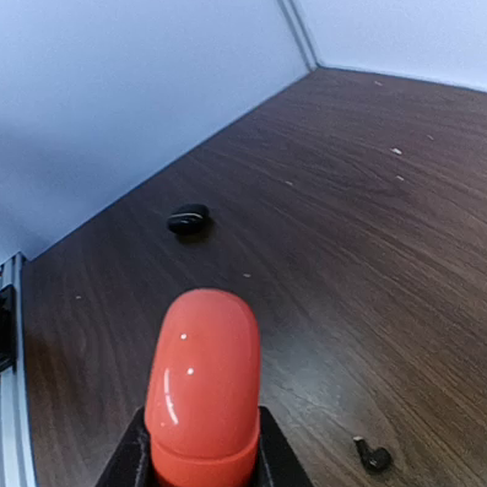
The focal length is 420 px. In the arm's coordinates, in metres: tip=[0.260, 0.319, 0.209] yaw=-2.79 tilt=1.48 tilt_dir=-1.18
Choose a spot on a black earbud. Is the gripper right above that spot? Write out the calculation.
Black earbud: at (375, 460)
Where the gripper would land: below the image
Offset right in the image ≈ 0.032 m
Offset up in the image ≈ 0.050 m
Image right, in the arm's axes = (cos(yaw), sin(yaw)) = (cos(-2.79), sin(-2.79)) = (-0.939, -0.344)
Image up, in the arm's axes = (-sin(yaw), cos(yaw)) = (0.344, -0.939)
Move = offset right * image right + offset up * image up = 0.032 * (-0.939, -0.344) + 0.050 * (0.344, -0.939) = (-0.013, -0.058) m
New position = tip + move = (0.260, 0.319) + (-0.013, -0.058) = (0.247, 0.261) m
Distance to move = sqrt((-0.013)^2 + (-0.058)^2) = 0.059 m
Lined up (within 0.02 m)? 0.059 >= 0.02, so no
